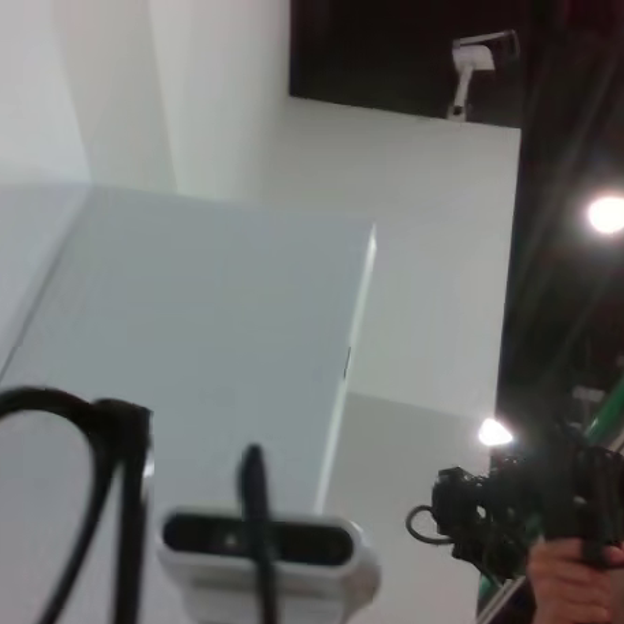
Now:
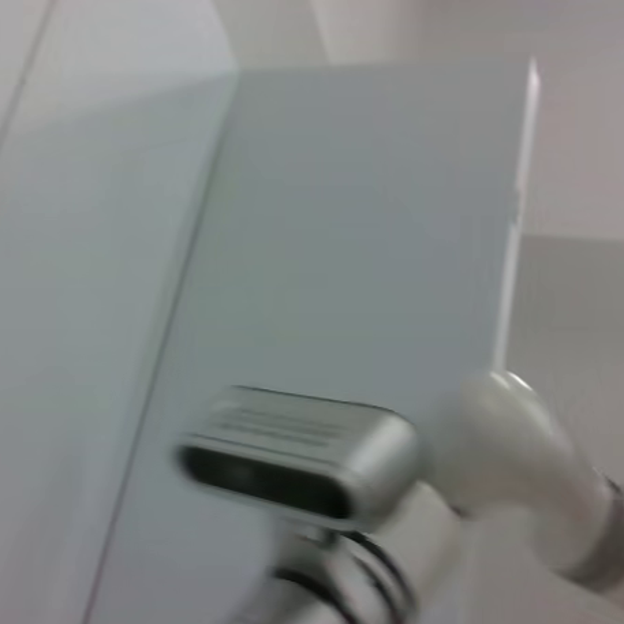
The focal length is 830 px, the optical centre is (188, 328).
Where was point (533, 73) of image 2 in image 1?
[372, 239]
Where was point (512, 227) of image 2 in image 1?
[341, 384]
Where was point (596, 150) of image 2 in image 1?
[403, 326]
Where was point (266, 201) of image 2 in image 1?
[102, 317]
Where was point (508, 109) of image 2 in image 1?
[347, 270]
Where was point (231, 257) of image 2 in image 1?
[55, 370]
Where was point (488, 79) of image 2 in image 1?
[331, 239]
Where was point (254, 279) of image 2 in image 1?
[76, 397]
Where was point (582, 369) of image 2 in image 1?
[374, 532]
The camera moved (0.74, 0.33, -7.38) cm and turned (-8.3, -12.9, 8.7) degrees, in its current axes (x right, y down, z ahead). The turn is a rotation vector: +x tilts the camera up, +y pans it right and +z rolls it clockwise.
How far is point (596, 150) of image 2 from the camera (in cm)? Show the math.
Same point in image 1: (403, 326)
Lens distortion: too large to triangulate
Depth by eye ≈ 207.9 cm
